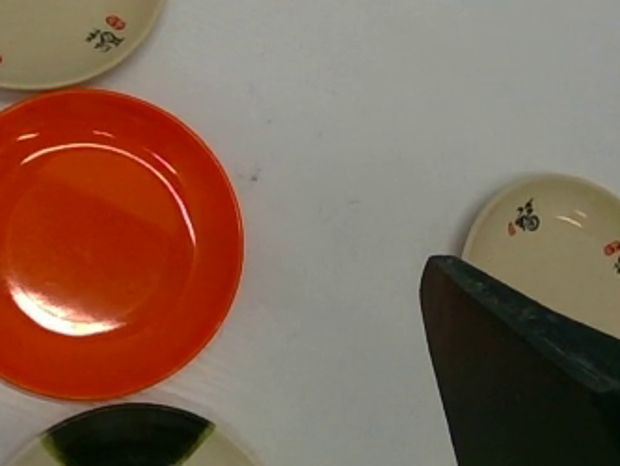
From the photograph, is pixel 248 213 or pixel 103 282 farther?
pixel 248 213

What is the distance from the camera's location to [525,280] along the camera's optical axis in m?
0.444

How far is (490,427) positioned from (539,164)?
1.233 ft

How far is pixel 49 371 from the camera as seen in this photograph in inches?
12.99

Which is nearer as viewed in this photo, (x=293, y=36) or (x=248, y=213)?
(x=248, y=213)

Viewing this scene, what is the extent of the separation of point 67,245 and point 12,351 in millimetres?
57

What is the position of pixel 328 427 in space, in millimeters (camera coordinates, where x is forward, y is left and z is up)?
(382, -9, -99)

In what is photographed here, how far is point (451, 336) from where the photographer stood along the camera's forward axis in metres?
0.136

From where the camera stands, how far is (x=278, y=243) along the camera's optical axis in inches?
15.46

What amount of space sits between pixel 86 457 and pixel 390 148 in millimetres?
235

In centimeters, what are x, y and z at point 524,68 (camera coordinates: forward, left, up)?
(48.1, -13.8, 10.7)

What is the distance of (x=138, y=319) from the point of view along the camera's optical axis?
354 mm

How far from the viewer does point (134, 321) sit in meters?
0.353

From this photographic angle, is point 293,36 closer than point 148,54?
No

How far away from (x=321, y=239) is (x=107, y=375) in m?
0.135

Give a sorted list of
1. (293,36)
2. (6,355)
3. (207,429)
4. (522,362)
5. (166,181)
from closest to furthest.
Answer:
(522,362)
(6,355)
(207,429)
(166,181)
(293,36)

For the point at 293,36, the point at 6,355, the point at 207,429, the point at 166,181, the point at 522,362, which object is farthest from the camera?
the point at 293,36

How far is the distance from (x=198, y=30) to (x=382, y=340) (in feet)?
0.653

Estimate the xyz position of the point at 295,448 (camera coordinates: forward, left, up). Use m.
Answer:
(0.374, 0.008, -0.107)

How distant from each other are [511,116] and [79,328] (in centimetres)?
29.3

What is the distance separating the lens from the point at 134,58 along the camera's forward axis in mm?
384

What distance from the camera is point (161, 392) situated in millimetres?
354

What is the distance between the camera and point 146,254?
36.3 centimetres
